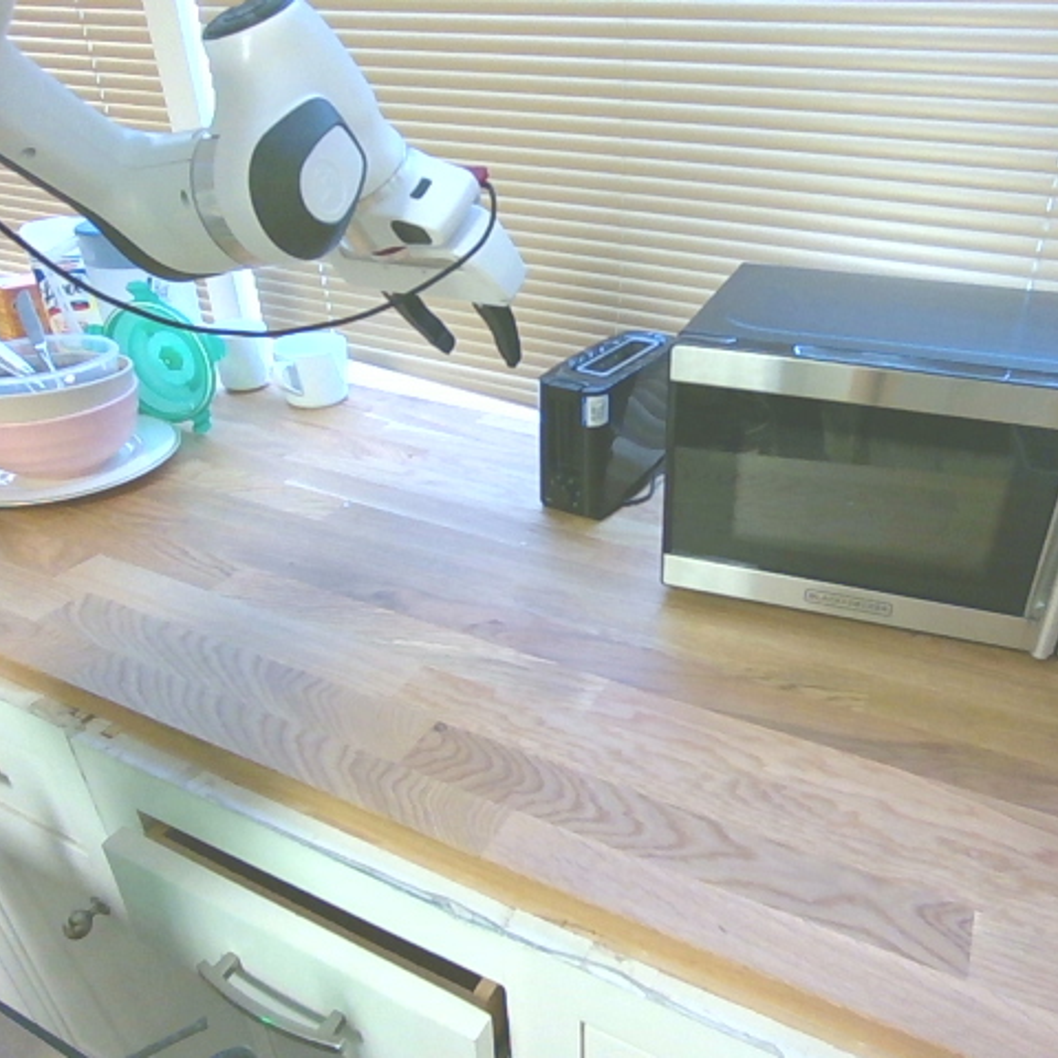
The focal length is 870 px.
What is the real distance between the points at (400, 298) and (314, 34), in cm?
26.1
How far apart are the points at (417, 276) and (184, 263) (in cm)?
19.3
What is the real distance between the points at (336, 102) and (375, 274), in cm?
20.3
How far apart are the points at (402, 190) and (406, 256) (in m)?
0.08
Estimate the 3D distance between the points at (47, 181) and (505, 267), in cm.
30.8
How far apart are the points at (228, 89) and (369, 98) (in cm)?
10.1
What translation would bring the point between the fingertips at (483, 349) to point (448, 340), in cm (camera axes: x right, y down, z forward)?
-3.7, -1.1, 1.2
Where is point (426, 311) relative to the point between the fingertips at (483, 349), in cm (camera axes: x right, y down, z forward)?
-5.1, -3.1, -2.3
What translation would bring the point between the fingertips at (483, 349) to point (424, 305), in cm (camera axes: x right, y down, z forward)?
-5.2, -3.6, -2.7
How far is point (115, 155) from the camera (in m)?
0.57
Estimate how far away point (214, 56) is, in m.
0.56
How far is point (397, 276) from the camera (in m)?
0.76
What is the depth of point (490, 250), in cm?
68.5
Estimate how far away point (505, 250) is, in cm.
69.8
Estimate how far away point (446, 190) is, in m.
0.66
